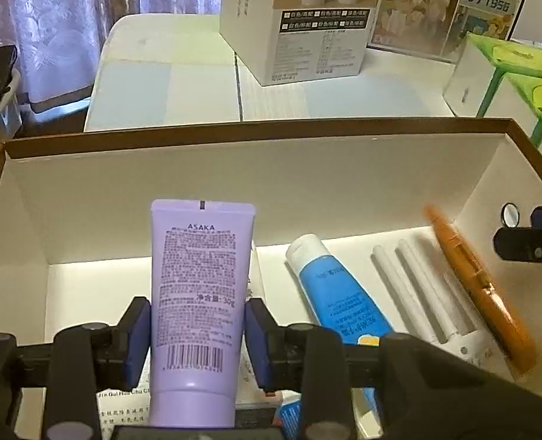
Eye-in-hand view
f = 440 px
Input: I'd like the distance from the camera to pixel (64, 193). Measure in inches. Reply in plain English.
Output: Pixel (64, 193) appears at a camera distance of 9.3 inches.
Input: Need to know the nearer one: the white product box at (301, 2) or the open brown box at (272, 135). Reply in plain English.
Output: Of the open brown box at (272, 135) and the white product box at (301, 2), the one nearer the lens is the open brown box.
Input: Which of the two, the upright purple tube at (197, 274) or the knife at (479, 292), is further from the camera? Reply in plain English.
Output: Measured from the camera, the farther of the upright purple tube at (197, 274) and the knife at (479, 292) is the knife.
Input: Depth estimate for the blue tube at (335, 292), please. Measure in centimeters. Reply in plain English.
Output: Relative to the camera, the blue tube at (335, 292) sits at a depth of 28.2 centimeters.
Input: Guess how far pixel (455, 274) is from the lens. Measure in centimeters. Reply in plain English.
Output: In this image, the depth of pixel (455, 274) is roughly 32.1 centimeters.
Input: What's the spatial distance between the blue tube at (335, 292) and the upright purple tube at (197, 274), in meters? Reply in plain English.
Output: The actual distance between the blue tube at (335, 292) and the upright purple tube at (197, 274) is close to 0.143 meters.
